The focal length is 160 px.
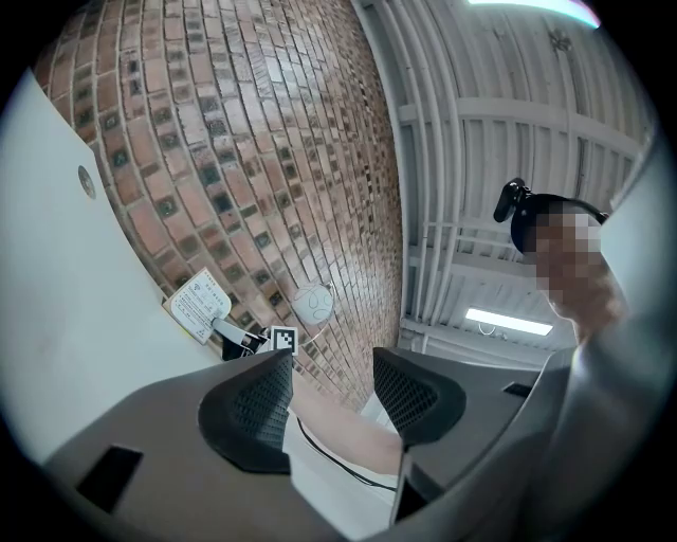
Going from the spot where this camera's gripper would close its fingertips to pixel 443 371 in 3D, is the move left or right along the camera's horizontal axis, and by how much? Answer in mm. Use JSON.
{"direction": "right", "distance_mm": 38}

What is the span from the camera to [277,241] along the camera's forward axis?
49.8 centimetres

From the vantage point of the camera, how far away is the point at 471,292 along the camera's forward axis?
79.61 inches

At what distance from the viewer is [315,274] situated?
0.67m

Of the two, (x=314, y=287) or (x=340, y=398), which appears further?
(x=340, y=398)

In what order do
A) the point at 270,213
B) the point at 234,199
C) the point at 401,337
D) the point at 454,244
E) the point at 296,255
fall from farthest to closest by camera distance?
1. the point at 401,337
2. the point at 454,244
3. the point at 296,255
4. the point at 270,213
5. the point at 234,199

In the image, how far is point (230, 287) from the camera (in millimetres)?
400

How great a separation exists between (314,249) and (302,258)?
7.3cm

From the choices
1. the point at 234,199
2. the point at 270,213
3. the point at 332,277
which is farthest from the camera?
the point at 332,277

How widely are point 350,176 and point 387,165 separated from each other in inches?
21.93

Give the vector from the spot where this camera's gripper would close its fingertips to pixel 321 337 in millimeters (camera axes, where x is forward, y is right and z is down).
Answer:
(683, -81, 303)

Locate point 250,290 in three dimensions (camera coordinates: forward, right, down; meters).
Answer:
(0.451, -0.257, 0.066)

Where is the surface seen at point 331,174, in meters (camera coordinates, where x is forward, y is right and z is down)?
(0.624, -0.014, -0.405)

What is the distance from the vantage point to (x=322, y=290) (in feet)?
1.63

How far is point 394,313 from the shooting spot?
2.00 m

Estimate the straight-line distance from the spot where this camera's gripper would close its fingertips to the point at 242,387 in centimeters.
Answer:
7.5

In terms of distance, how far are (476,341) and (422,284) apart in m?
1.62

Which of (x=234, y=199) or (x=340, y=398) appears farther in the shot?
(x=340, y=398)

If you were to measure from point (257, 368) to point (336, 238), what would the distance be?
702 millimetres

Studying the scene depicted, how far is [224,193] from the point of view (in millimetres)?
339

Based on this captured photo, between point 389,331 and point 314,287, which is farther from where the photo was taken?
point 389,331

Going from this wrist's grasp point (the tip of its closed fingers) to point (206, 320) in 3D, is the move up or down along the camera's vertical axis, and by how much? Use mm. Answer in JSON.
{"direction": "down", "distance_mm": 58}

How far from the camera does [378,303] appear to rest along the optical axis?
138.9 cm

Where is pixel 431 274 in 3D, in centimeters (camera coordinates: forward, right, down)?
(182.1, 119.8, 7.3)

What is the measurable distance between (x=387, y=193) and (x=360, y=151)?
465 mm

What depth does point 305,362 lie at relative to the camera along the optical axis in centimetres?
72.6

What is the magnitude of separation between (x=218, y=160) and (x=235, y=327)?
40.6cm
